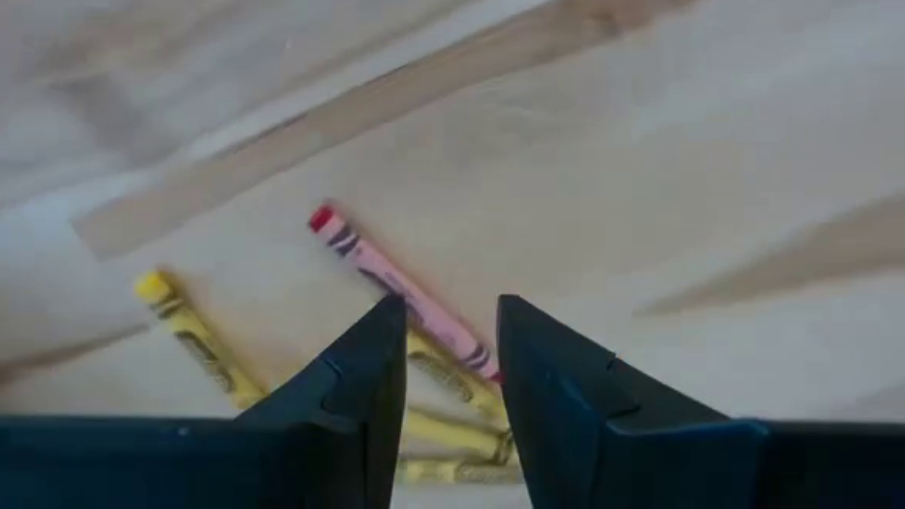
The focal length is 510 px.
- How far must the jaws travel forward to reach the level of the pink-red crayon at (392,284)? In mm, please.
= 52
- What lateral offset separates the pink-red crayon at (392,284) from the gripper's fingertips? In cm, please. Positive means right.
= -1.6
